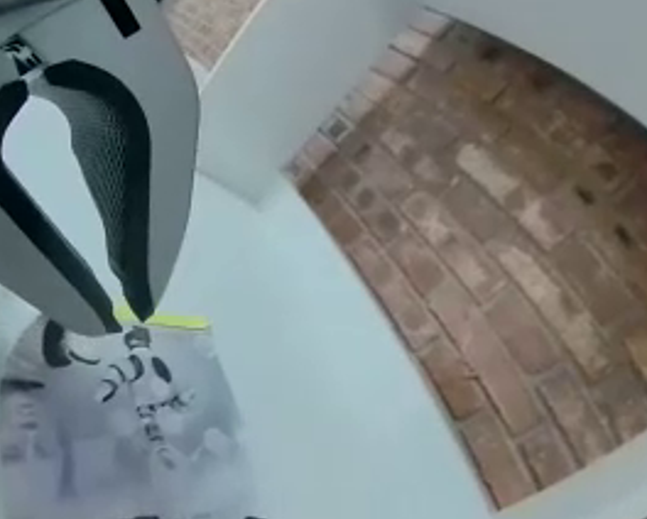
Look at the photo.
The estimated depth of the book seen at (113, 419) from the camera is 180 mm.
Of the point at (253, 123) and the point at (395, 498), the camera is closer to the point at (395, 498).
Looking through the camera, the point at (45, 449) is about 134 mm away.
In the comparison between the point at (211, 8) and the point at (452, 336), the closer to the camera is the point at (452, 336).
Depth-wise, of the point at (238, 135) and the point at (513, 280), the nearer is the point at (513, 280).
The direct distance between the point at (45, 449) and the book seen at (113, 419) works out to 48 mm.
